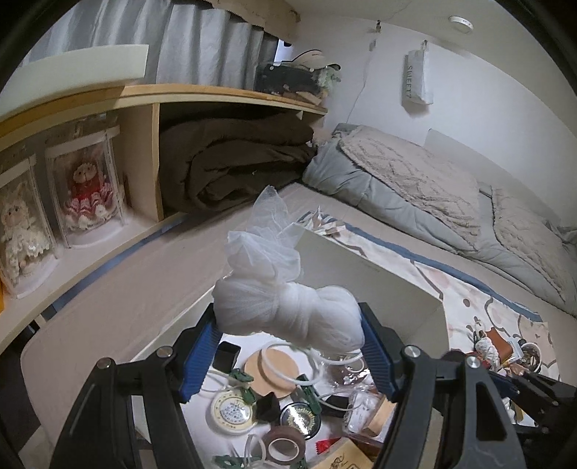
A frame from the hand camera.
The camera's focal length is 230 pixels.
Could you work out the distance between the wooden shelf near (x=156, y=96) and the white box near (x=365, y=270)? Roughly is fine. It comes to 45 centimetres.
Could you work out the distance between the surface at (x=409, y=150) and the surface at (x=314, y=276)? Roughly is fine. It comes to 84 centimetres.
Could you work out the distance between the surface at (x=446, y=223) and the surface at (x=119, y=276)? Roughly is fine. It comes to 98 centimetres.
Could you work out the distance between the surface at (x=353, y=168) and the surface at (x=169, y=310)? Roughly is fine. It comes to 71 centimetres.
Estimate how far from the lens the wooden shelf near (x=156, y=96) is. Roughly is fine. Estimated at 29 centimetres.
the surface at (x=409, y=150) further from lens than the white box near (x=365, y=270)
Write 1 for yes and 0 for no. 1
